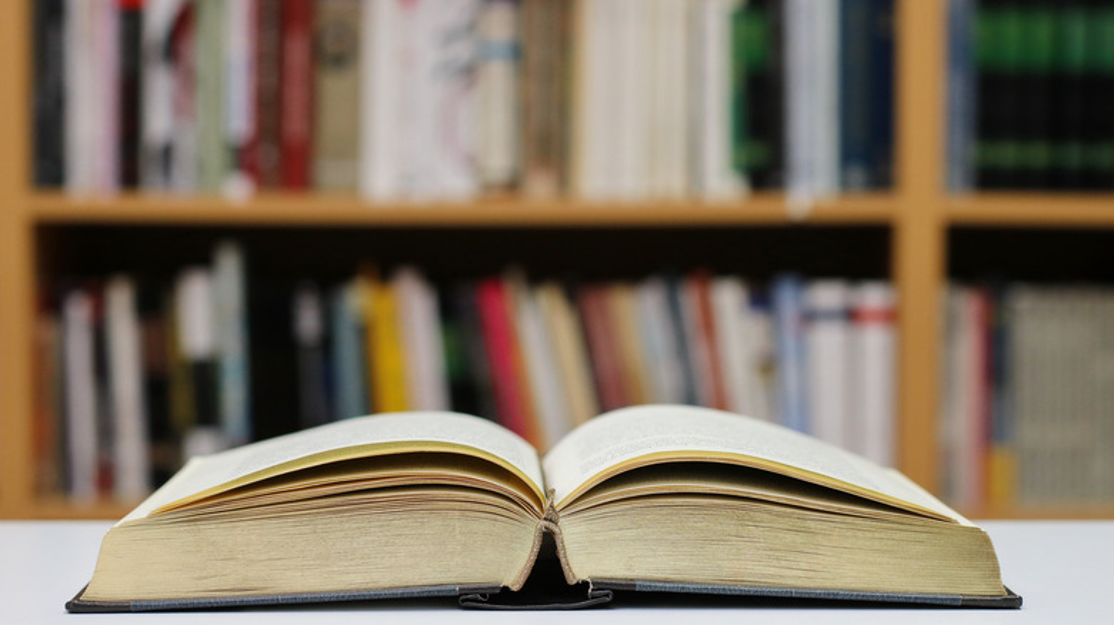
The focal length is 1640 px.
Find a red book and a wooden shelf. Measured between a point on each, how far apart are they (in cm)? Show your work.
Red book: pixel (503, 356), depth ~ 164.2 cm
Wooden shelf: pixel (449, 214), depth ~ 160.7 cm
Difference in the image plane ~ 14.9 cm
Depth difference = 164.2 - 160.7 = 3.5 cm
Total distance = sqrt(difference in the image plane**2 + depth difference**2) = sqrt(14.9**2 + 3.5**2) = 15.3 cm
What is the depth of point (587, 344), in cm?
164.7
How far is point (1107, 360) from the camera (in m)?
1.648
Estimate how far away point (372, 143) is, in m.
1.628
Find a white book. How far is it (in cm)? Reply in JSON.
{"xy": [127, 393], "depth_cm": 163.5}
